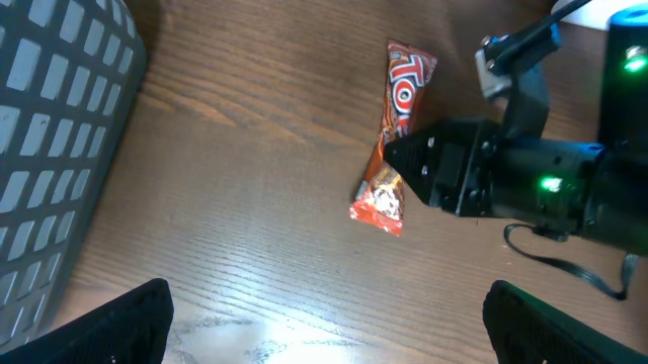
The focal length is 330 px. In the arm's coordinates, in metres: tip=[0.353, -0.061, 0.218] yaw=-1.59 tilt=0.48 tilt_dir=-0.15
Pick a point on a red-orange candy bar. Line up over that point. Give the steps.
Red-orange candy bar: pixel (377, 207)
Where the gripper would land: (308, 220)
Offset right in the image ≈ 0.063 m
Offset up in the image ≈ 0.014 m
Image right, in the arm's axes = (cos(yaw), sin(yaw)) = (cos(-1.59), sin(-1.59)) = (-0.019, -1.000)
Image up, in the arm's axes = (-sin(yaw), cos(yaw)) = (1.000, -0.019)
Move = offset right × image right + offset up × image up = 0.063 × (-0.019, -1.000) + 0.014 × (1.000, -0.019) = (0.013, -0.063) m
New position = tip + move = (0.353, -0.061) + (0.013, -0.063) = (0.366, -0.124) m
Distance to move = √(0.013² + (-0.063)²) = 0.064 m
Lined up already (within 0.02 m)? 0.064 ≥ 0.02, so no
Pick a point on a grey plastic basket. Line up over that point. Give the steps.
Grey plastic basket: pixel (73, 56)
Where the gripper would land: (308, 220)
Offset right in the image ≈ -0.150 m
Offset up in the image ≈ 0.112 m
Image right, in the arm's axes = (cos(yaw), sin(yaw)) = (cos(-1.59), sin(-1.59)) = (-0.019, -1.000)
Image up, in the arm's axes = (-sin(yaw), cos(yaw)) = (1.000, -0.019)
Move = offset right × image right + offset up × image up = -0.150 × (-0.019, -1.000) + 0.112 × (1.000, -0.019) = (0.115, 0.148) m
New position = tip + move = (0.353, -0.061) + (0.115, 0.148) = (0.468, 0.087) m
Distance to move = √(0.115² + 0.148²) = 0.187 m
Lined up already (within 0.02 m)? 0.187 ≥ 0.02, so no
